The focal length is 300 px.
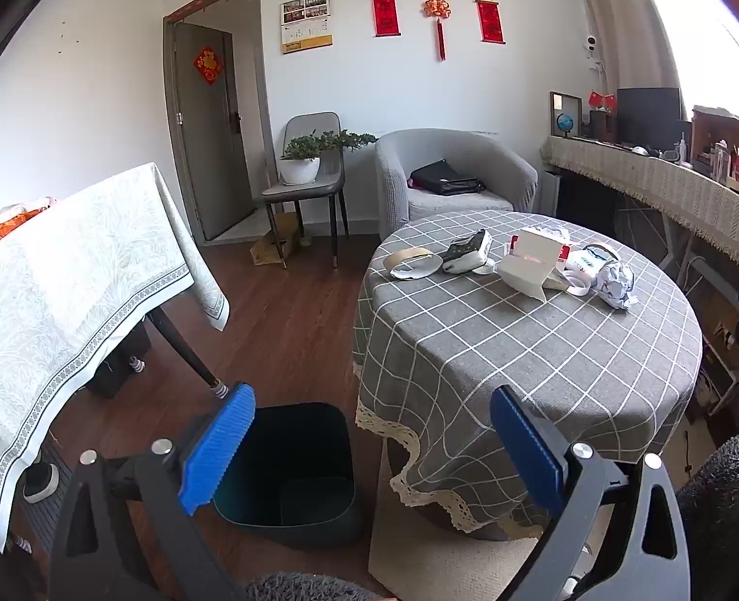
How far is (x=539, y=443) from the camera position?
0.070 metres

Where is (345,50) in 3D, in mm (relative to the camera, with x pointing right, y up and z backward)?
(-146, 1495, -1304)

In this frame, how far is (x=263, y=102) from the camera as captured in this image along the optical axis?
1.524 meters

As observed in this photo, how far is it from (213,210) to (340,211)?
4.200ft

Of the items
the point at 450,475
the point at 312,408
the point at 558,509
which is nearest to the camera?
the point at 558,509

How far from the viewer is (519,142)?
1487 millimetres

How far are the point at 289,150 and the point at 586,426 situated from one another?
1.528m

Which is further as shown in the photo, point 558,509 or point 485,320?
point 485,320

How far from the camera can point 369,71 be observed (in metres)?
1.379

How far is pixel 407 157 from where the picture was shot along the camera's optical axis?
4.862 feet

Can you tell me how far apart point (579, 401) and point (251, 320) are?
1242mm

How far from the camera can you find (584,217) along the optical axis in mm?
1389

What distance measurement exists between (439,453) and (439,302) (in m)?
0.148

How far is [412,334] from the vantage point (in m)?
0.259

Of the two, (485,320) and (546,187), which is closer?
(485,320)

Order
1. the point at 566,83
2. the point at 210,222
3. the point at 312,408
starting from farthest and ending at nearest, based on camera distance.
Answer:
the point at 210,222 → the point at 566,83 → the point at 312,408

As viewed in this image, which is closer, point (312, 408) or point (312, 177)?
point (312, 408)

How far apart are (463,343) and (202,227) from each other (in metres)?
2.538

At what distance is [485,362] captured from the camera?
0.220 m

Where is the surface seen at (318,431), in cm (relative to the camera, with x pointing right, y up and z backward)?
(-9.7, -25.0, -52.6)

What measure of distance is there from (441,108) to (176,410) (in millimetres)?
1964

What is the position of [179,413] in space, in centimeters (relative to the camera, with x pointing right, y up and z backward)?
(-63.4, -37.5, -79.1)

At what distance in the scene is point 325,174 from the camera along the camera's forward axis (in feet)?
5.279
